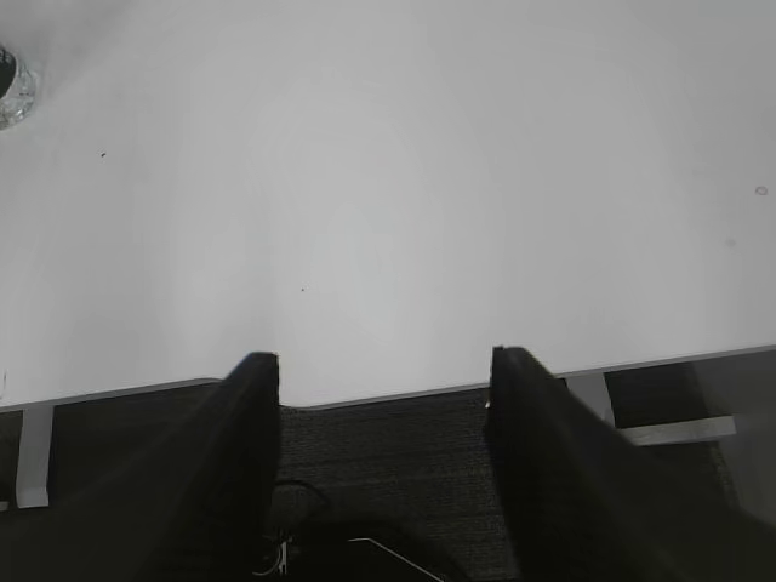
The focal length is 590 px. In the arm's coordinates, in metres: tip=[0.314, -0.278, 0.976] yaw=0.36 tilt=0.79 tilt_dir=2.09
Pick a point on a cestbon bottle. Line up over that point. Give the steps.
Cestbon bottle: pixel (13, 85)
Going straight down, the gripper lands at: (463, 474)
Gap right in the picture ≈ -0.267 m
Gap up in the picture ≈ 0.233 m
Picture right, in the arm's axes = (cos(yaw), sin(yaw)) = (cos(0.36), sin(0.36)) = (0.936, 0.352)
Picture up, in the arm's axes = (-sin(yaw), cos(yaw)) = (-0.352, 0.936)
Move = gap right × picture right + gap up × picture up = -0.267 × (0.936, 0.352) + 0.233 × (-0.352, 0.936) = (-0.332, 0.124) m
Goal = tip + move = (0.314, -0.278) + (-0.332, 0.124) = (-0.018, -0.154) m
Distance to move = √((-0.332)² + 0.124²) = 0.354 m
Lined up to begin with (within 0.02 m)? 0.354 ≥ 0.02, so no
